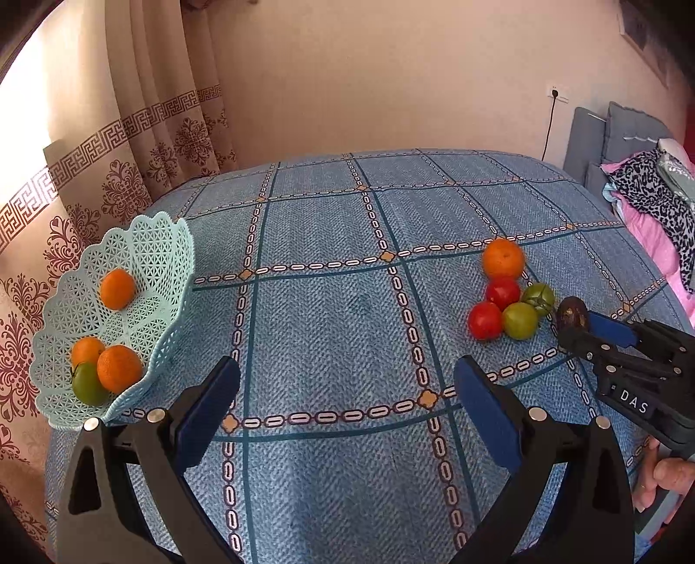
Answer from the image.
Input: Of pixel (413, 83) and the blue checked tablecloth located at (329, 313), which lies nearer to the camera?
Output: blue checked tablecloth located at (329, 313)
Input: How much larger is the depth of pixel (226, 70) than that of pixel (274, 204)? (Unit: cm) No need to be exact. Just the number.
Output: 37
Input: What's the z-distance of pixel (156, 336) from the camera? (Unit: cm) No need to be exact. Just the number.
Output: 18
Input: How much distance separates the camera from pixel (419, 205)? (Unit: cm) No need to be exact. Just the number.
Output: 29
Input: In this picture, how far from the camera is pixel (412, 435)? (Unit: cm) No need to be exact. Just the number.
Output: 14
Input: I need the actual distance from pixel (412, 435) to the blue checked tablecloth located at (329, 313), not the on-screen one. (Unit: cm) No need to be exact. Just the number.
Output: 11
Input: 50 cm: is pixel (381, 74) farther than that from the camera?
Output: yes
